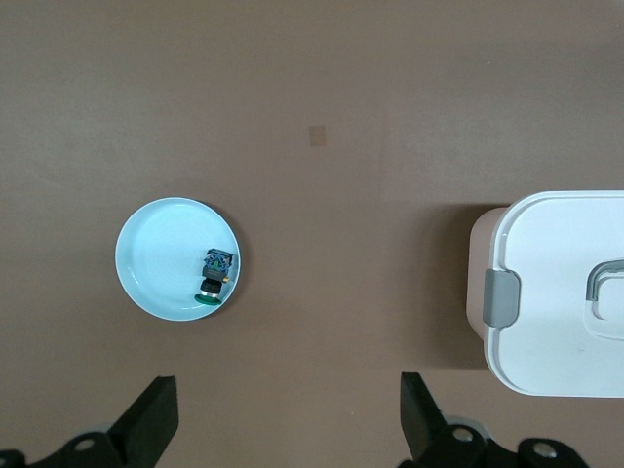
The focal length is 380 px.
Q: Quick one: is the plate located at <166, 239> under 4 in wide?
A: no
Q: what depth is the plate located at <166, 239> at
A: 56.7 cm
